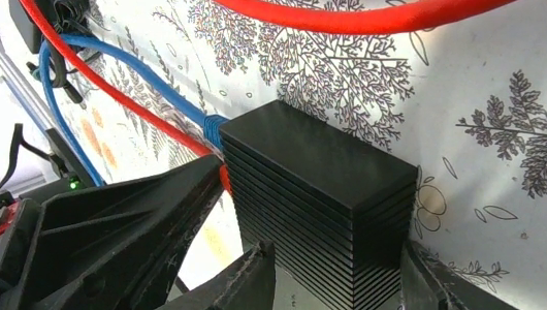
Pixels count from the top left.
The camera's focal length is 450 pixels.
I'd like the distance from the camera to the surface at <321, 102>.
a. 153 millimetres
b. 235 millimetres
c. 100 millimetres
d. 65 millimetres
a

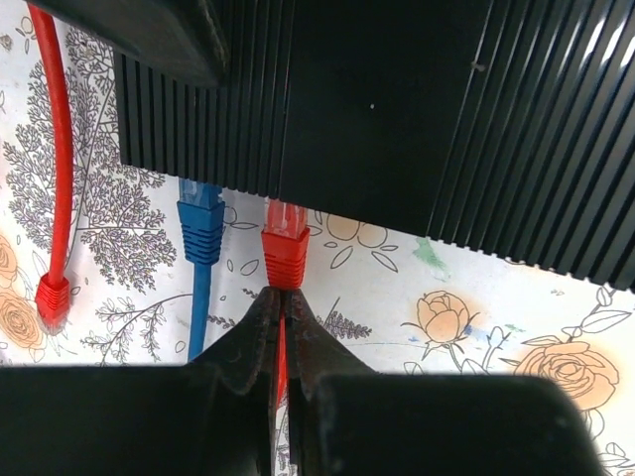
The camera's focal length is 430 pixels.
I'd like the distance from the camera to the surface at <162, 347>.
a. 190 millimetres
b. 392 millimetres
a

